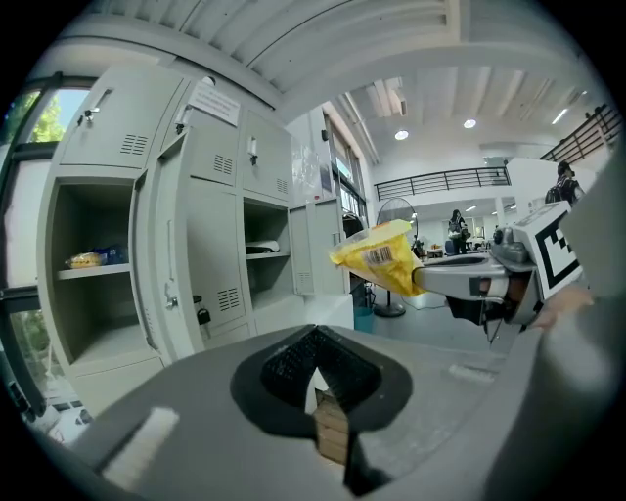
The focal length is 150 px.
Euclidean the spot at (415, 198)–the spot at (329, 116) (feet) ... 13.0
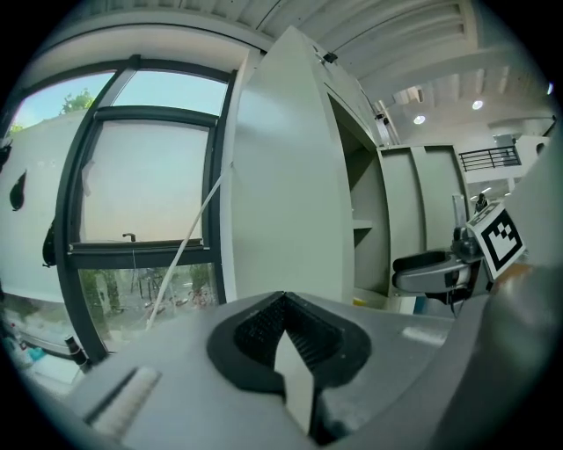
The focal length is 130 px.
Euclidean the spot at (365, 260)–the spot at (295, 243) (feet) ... 1.0
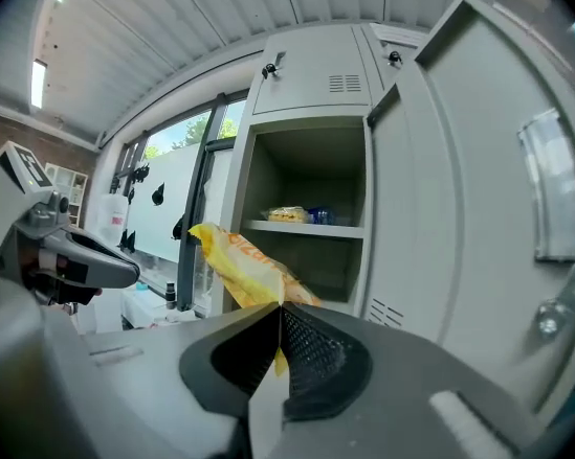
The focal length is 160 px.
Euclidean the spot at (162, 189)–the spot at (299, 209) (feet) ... 6.1
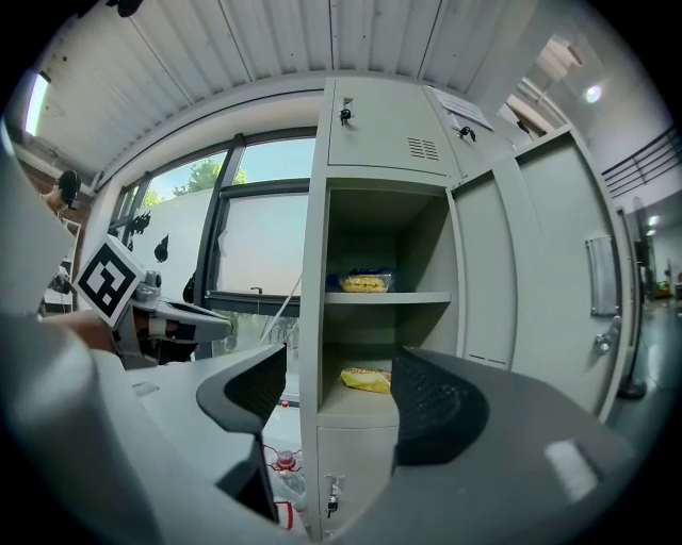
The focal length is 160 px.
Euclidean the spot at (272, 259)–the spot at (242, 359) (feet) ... 3.4
